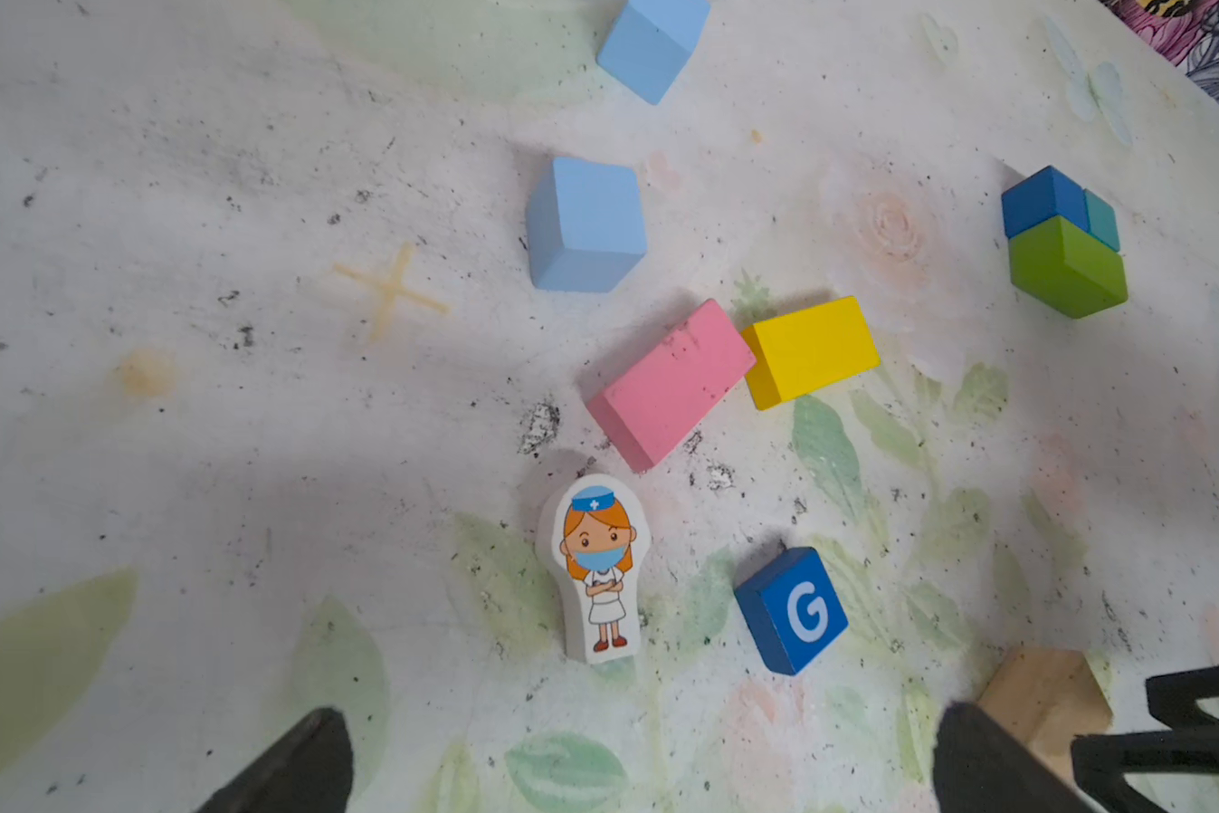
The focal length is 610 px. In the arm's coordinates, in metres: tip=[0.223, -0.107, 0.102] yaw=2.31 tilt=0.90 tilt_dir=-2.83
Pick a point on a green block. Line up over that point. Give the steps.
Green block: at (1070, 272)
Going straight down, the gripper lands at: (491, 693)
Gap right in the image ≈ 0.292 m
Gap up in the image ≈ 0.183 m
Image right, in the arm's axes = (cos(yaw), sin(yaw)) = (cos(2.31), sin(2.31)) = (-0.674, 0.739)
Image up, in the arm's axes = (-sin(yaw), cos(yaw)) = (-0.739, -0.674)
Move = gap right * image right + gap up * image up = 0.292 * (-0.674, 0.739) + 0.183 * (-0.739, -0.674) = (-0.332, 0.092) m
Target = tip + move = (0.223, -0.107) + (-0.332, 0.092) = (-0.109, -0.015) m
Distance to move = sqrt((-0.332)^2 + 0.092^2) = 0.345 m
Lined up already (within 0.02 m)? 0.345 >= 0.02, so no
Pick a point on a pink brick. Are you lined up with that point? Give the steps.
Pink brick: at (660, 400)
Going straight down, the gripper lands at: (491, 693)
Gap right in the image ≈ 0.046 m
Gap up in the image ≈ 0.083 m
Image right, in the arm's axes = (cos(yaw), sin(yaw)) = (cos(2.31), sin(2.31)) = (-0.674, 0.739)
Image up, in the arm's axes = (-sin(yaw), cos(yaw)) = (-0.739, -0.674)
Move = gap right * image right + gap up * image up = 0.046 * (-0.674, 0.739) + 0.083 * (-0.739, -0.674) = (-0.092, -0.022) m
Target = tip + move = (0.223, -0.107) + (-0.092, -0.022) = (0.131, -0.129) m
Distance to move = sqrt((-0.092)^2 + (-0.022)^2) = 0.095 m
Lined up (within 0.02 m)? 0.095 >= 0.02, so no
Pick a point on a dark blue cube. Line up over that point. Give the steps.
Dark blue cube: at (792, 607)
Going straight down, the gripper lands at: (491, 693)
Gap right in the image ≈ 0.097 m
Gap up in the image ≈ 0.021 m
Image right, in the arm's axes = (cos(yaw), sin(yaw)) = (cos(2.31), sin(2.31)) = (-0.674, 0.739)
Image up, in the arm's axes = (-sin(yaw), cos(yaw)) = (-0.739, -0.674)
Move = gap right * image right + gap up * image up = 0.097 * (-0.674, 0.739) + 0.021 * (-0.739, -0.674) = (-0.081, 0.058) m
Target = tip + move = (0.223, -0.107) + (-0.081, 0.058) = (0.142, -0.049) m
Distance to move = sqrt((-0.081)^2 + 0.058^2) = 0.100 m
Lined up already (within 0.02 m)? 0.100 >= 0.02, so no
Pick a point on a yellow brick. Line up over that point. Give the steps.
Yellow brick: at (810, 347)
Going straight down, the gripper lands at: (491, 693)
Gap right in the image ≈ 0.114 m
Gap up in the image ≈ 0.114 m
Image right, in the arm's axes = (cos(yaw), sin(yaw)) = (cos(2.31), sin(2.31)) = (-0.674, 0.739)
Image up, in the arm's axes = (-sin(yaw), cos(yaw)) = (-0.739, -0.674)
Move = gap right * image right + gap up * image up = 0.114 * (-0.674, 0.739) + 0.114 * (-0.739, -0.674) = (-0.161, 0.007) m
Target = tip + move = (0.223, -0.107) + (-0.161, 0.007) = (0.062, -0.100) m
Distance to move = sqrt((-0.161)^2 + 0.007^2) = 0.161 m
Lined up already (within 0.02 m)? 0.161 >= 0.02, so no
